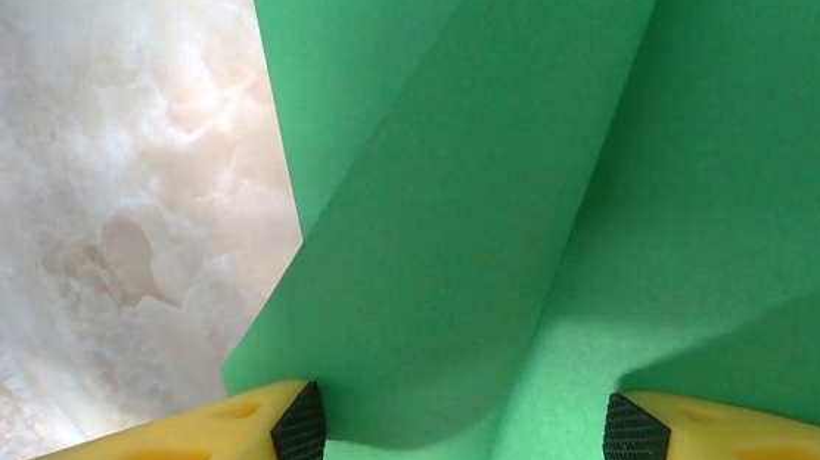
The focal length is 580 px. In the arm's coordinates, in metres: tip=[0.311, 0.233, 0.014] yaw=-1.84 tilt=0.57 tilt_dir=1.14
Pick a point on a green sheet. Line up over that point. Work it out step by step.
Green sheet: pixel (450, 86)
Going straight down, the gripper lands at: (481, 401)
Gap right in the picture ≈ -0.005 m
Gap up in the picture ≈ 0.051 m
Picture right, in the arm's axes = (cos(yaw), sin(yaw)) = (cos(-1.84), sin(-1.84)) = (-0.266, -0.964)
Picture up, in the arm's axes = (-sin(yaw), cos(yaw)) = (0.964, -0.266)
Move = gap right × picture right + gap up × picture up = -0.005 × (-0.266, -0.964) + 0.051 × (0.964, -0.266) = (0.050, -0.009) m
Target = tip + move = (0.311, 0.233) + (0.050, -0.009) = (0.361, 0.224) m
Distance to move = √(0.050² + (-0.009)²) = 0.051 m
Lined up already (within 0.02 m)? 0.051 ≥ 0.02, so no
